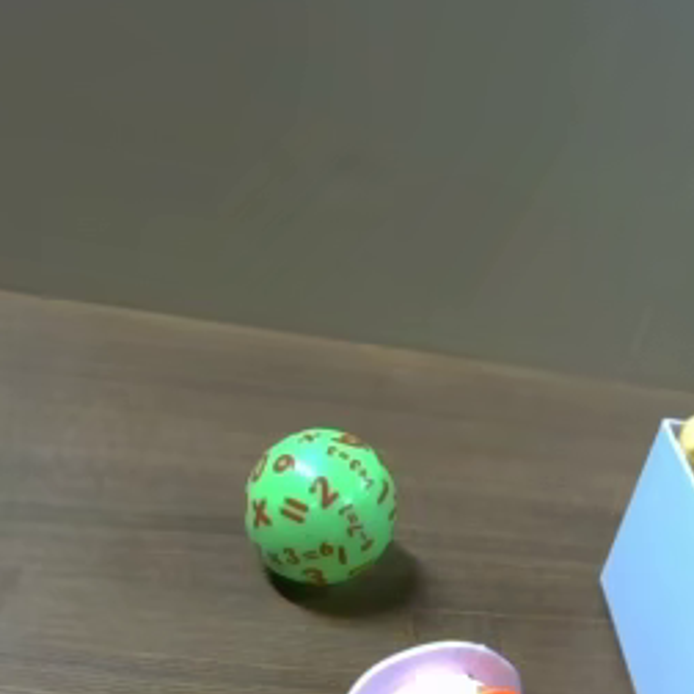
**At what distance from the camera does the green ball appear in centimeters? Leave out the unit.**
35.2

**The green ball — how wide is it in reality in centimeters? Leave out the unit.**
5.9

